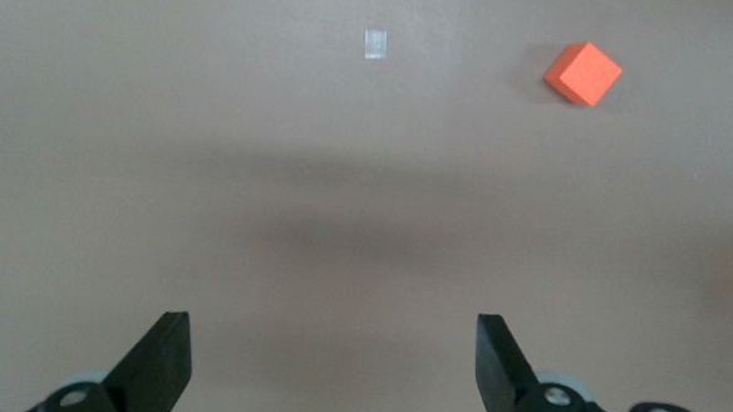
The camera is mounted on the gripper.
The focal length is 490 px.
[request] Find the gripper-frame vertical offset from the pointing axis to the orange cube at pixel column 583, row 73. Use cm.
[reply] 10.3 up
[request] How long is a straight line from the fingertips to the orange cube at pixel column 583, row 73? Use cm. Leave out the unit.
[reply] 44.4
